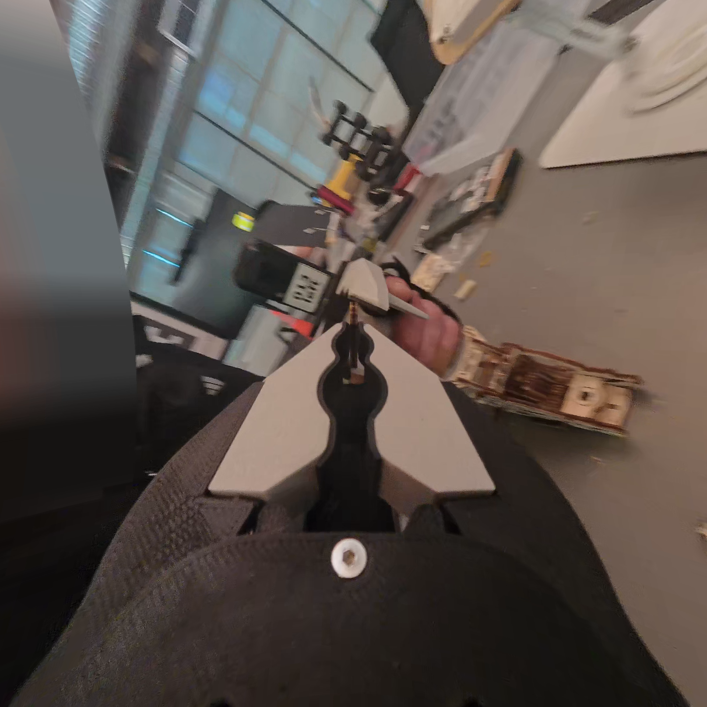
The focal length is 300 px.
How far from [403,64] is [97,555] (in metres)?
1.98

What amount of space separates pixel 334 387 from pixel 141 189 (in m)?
5.04

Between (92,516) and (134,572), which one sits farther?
(92,516)

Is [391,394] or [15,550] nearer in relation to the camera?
[391,394]

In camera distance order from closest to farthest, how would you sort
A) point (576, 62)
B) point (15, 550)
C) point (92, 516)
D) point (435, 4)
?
point (15, 550) < point (92, 516) < point (435, 4) < point (576, 62)

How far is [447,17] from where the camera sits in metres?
0.28

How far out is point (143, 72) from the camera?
331.0 cm

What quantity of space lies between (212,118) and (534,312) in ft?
18.12

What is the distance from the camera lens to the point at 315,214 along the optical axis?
3.996 ft

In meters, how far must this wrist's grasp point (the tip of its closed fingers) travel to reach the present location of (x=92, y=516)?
0.25

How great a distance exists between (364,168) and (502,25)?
0.79m

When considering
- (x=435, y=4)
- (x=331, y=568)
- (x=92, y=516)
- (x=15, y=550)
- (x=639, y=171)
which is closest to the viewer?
(x=331, y=568)

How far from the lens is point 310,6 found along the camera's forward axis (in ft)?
12.46

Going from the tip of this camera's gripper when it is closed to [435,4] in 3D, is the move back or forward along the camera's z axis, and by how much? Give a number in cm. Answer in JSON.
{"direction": "forward", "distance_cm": 15.8}

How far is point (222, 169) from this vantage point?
4453 millimetres

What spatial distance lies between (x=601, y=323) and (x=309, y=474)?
25.3 cm

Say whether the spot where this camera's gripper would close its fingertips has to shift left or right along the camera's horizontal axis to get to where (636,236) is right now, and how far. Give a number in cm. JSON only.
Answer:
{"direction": "right", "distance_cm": 21.5}

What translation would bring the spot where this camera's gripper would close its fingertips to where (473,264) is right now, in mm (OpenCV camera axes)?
(162, -105, 250)

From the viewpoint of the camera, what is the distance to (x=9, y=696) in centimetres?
16.3

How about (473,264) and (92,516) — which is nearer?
(92,516)

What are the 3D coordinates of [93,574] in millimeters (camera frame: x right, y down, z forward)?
(-184, 156, 210)

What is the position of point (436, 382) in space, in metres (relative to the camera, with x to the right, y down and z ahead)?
(0.026, 0.009, 0.094)

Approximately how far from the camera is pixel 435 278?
1.533 ft

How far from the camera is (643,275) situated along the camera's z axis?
8.28 inches

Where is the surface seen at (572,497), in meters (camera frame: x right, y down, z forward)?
(0.141, 0.092, 0.191)

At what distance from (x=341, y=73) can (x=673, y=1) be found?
527.3cm

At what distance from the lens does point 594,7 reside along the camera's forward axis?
1.349 ft
